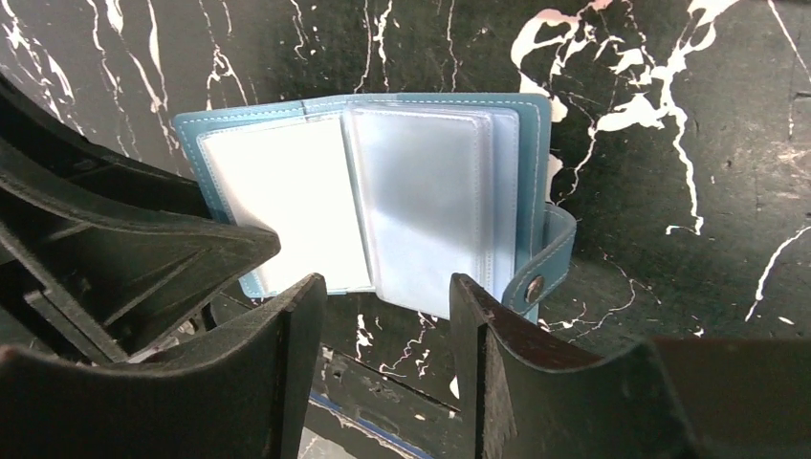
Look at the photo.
camera depth of the wallet at (392,181)	16.9 cm
